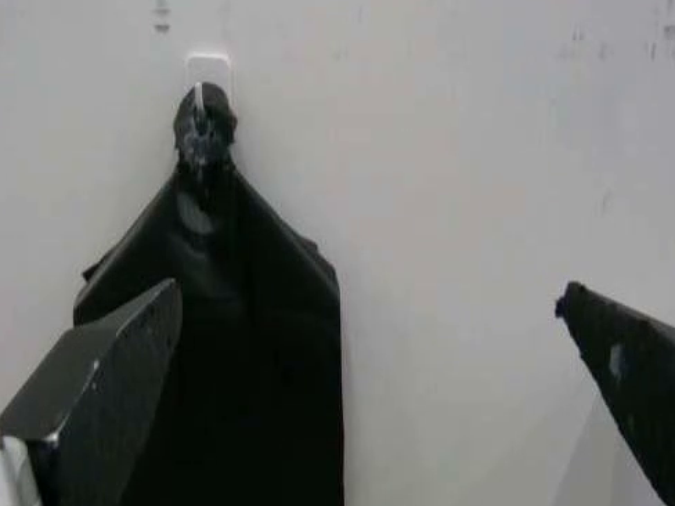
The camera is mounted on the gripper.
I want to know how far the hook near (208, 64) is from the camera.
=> 52 cm
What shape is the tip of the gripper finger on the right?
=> Tapered, narrowing to a point
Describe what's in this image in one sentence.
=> A black, slightly shiny sheet or bag hangs from a small hook on a scuffed white wall, with dark gripper fingers at the left and right edges.
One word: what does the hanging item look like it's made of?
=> Plastic
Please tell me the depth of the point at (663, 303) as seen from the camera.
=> 55 cm
